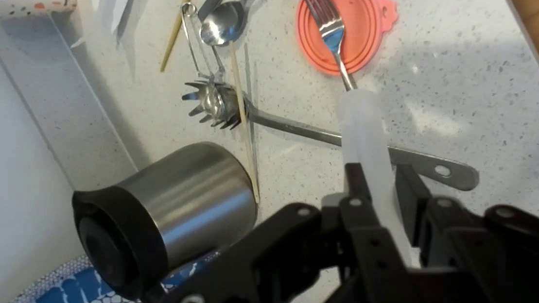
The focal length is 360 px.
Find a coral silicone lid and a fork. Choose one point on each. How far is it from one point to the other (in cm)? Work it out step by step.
Coral silicone lid: pixel (368, 12), depth ≈ 31.9 cm
Fork: pixel (321, 5), depth ≈ 33.6 cm
Offset across the image ≈ 4.4 cm
Depth offset = 33.6 - 31.9 = 1.7 cm
Distance = √(offset across the image² + depth offset²) = √(4.4² + 1.7²) = 4.7 cm
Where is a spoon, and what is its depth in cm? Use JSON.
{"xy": [223, 25], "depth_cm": 39.2}
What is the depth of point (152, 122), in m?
0.583
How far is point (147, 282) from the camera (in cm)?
39.0
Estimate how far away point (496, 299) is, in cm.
7.5
